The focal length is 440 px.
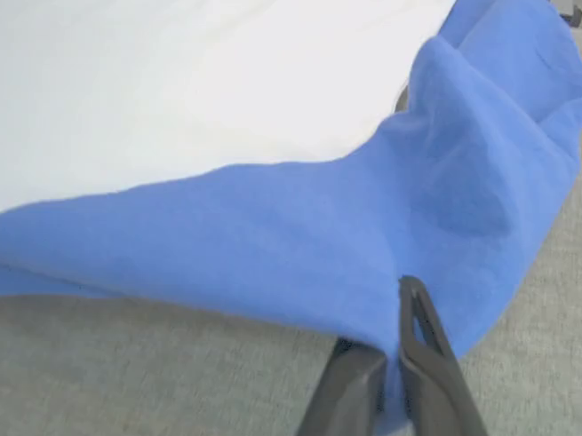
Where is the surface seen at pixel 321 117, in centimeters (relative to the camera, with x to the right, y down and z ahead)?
(1.5, -4.8, 21.5)

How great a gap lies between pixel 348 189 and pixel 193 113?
10.0 centimetres

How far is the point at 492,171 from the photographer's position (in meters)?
0.142

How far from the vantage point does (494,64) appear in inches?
7.86

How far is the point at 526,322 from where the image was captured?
0.503 ft

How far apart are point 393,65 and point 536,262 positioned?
12.8 centimetres

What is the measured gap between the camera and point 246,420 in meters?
0.146

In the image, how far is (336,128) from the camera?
8.23 inches

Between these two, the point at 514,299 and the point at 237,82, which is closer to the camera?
the point at 514,299

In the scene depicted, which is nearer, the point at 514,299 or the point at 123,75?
the point at 514,299

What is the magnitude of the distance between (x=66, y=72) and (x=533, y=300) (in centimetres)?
25.9

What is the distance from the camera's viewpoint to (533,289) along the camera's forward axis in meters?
0.159

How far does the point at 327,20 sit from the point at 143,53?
104 millimetres

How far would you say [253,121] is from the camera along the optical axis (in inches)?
8.68

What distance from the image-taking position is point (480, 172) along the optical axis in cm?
14.4

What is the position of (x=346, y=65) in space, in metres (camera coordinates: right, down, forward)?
(0.030, -0.081, 0.236)

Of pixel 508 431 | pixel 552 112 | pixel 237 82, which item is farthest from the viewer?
pixel 237 82

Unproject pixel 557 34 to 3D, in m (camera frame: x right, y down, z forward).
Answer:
(0.141, -0.099, 0.214)

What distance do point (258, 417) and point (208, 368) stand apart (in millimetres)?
25

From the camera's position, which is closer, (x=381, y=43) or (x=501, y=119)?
(x=501, y=119)

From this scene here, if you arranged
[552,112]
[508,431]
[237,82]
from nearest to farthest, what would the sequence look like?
[508,431] → [552,112] → [237,82]

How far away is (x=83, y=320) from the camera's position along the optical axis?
7.00 inches

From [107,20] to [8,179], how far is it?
0.382ft
